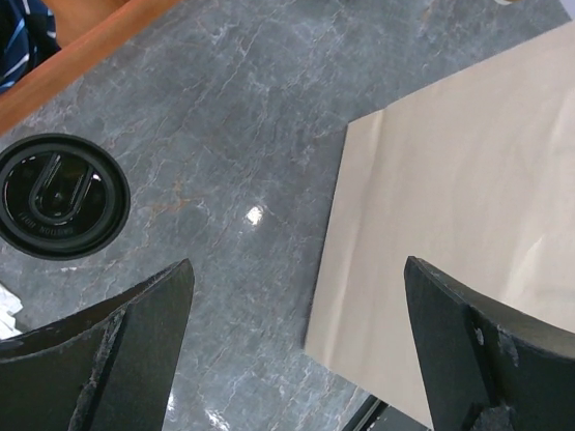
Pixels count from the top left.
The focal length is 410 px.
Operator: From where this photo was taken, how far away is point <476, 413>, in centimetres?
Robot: 8.7 centimetres.
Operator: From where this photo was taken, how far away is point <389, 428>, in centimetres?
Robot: 45.6 centimetres.
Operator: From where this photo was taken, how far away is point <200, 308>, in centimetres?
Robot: 40.2 centimetres.
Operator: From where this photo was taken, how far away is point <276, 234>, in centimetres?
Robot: 43.2 centimetres.
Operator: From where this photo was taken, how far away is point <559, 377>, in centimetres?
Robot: 5.7 centimetres.
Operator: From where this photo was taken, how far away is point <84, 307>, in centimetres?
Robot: 37.0 centimetres.
